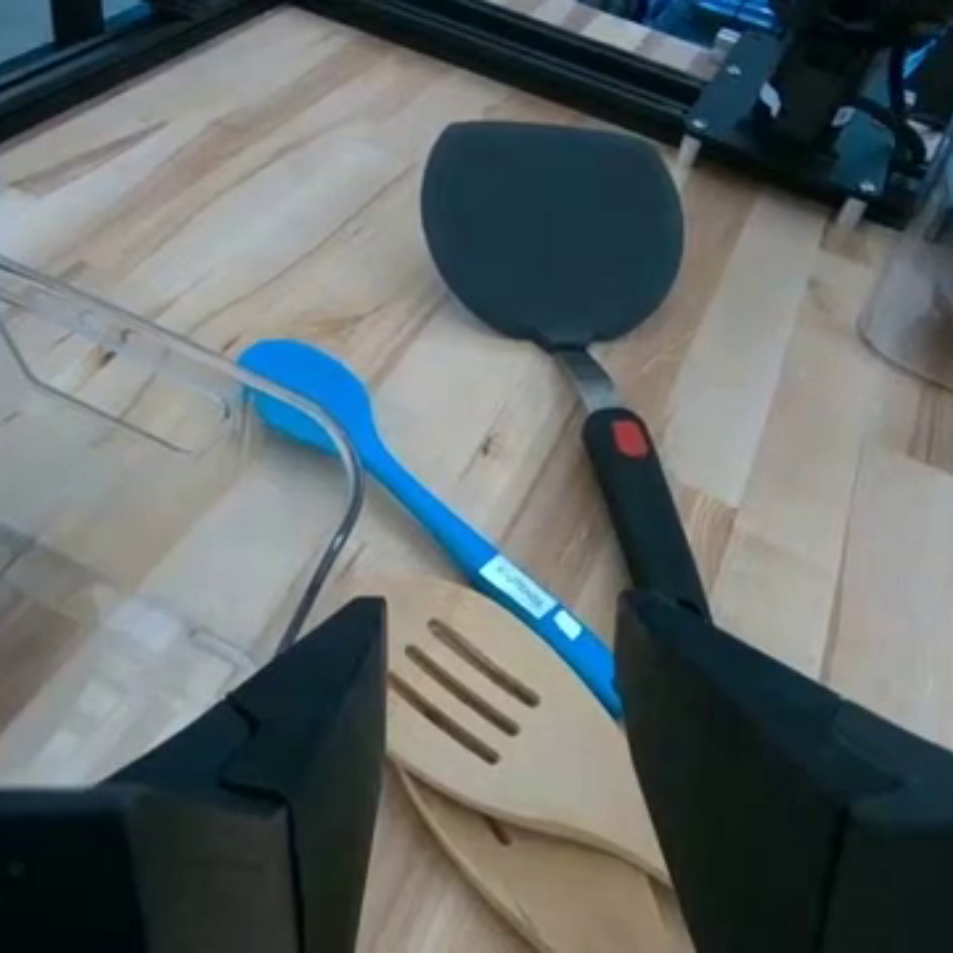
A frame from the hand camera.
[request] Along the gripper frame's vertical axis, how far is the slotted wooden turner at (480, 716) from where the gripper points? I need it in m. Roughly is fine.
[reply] 0.10 m down.
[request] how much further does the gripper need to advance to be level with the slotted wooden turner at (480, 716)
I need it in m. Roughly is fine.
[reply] About 0.12 m.
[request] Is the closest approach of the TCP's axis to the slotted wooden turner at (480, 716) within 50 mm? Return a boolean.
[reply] False
